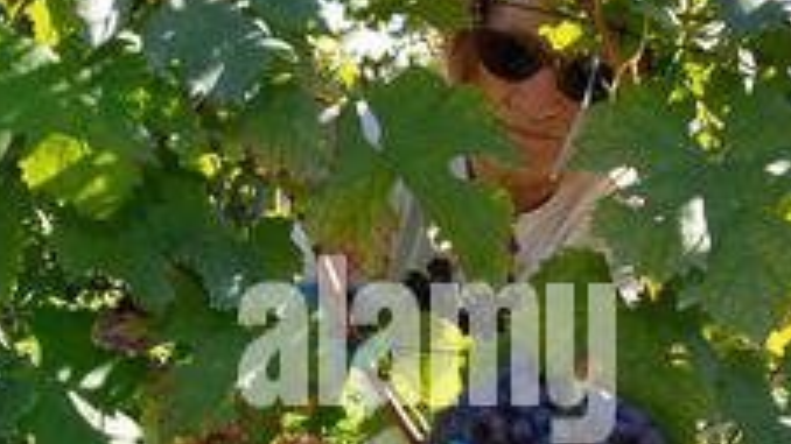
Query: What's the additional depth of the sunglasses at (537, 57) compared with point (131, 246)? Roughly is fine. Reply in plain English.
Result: Something like 47 cm.
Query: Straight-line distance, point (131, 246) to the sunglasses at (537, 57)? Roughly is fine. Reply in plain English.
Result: About 59 cm.
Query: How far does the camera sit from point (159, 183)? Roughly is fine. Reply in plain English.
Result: The depth is 156 cm.
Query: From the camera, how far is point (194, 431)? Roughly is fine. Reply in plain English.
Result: About 155 cm.
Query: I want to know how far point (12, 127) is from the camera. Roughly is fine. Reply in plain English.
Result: It's roughly 148 cm from the lens.
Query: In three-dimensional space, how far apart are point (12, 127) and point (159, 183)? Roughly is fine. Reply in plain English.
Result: approx 13 cm
